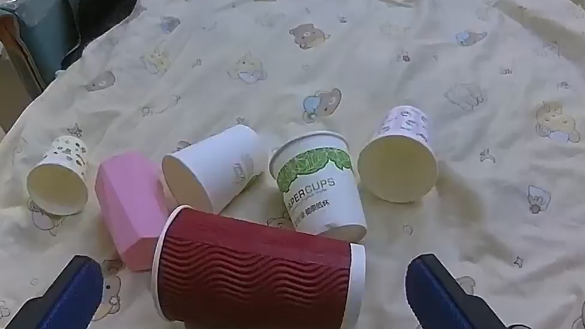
100mm wide hole, the white cup at (210, 172) pass or not
yes
How long is the white cup at (210, 172), as best you can tell? Answer in a sentence.
The longest measurement of the white cup at (210, 172) is around 97mm.
distance from camera to the white cup at (210, 172)? Answer in a sentence.
The white cup at (210, 172) has a depth from the camera of 304mm.
Depth to the green-print cup at (314, 175), please. Answer in a sentence.
From where the picture was taken, the green-print cup at (314, 175) is about 279mm away.
What depth does the camera see the dark red ribbed cup at (220, 272) at? Answer in a sentence.
The range from the camera to the dark red ribbed cup at (220, 272) is 215mm.
